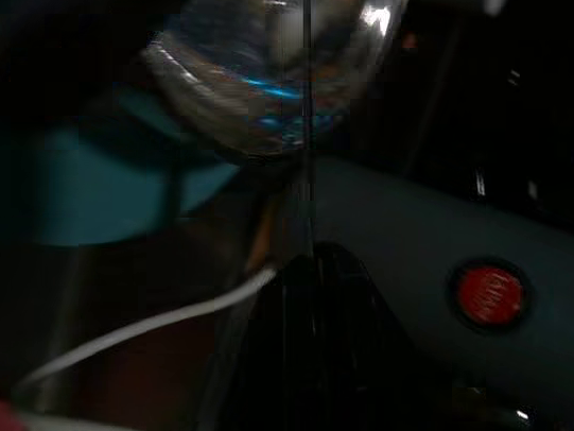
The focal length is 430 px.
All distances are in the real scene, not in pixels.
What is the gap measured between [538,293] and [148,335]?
11.15 inches

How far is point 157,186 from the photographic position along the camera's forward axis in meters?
0.171

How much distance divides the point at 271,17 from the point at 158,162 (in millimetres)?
68

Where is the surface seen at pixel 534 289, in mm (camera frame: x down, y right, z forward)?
(38, 130, 233)

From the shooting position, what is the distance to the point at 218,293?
361mm

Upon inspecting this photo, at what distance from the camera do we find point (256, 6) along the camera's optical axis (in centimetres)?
14.2

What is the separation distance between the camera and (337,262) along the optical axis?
0.304ft

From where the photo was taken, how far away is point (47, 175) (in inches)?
5.29

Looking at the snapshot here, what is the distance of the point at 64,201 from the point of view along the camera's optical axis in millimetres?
142

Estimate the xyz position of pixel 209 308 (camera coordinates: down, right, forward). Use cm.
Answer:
(7.3, -6.3, 35.1)

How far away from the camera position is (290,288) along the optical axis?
88 millimetres

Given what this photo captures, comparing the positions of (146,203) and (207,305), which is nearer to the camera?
(146,203)

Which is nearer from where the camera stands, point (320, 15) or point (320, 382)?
point (320, 382)

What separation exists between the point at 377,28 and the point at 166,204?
0.109 meters

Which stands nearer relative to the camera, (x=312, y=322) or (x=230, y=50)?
(x=312, y=322)

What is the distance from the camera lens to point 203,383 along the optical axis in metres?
0.370

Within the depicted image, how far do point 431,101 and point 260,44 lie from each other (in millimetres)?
309

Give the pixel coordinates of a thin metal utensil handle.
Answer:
[305,106]
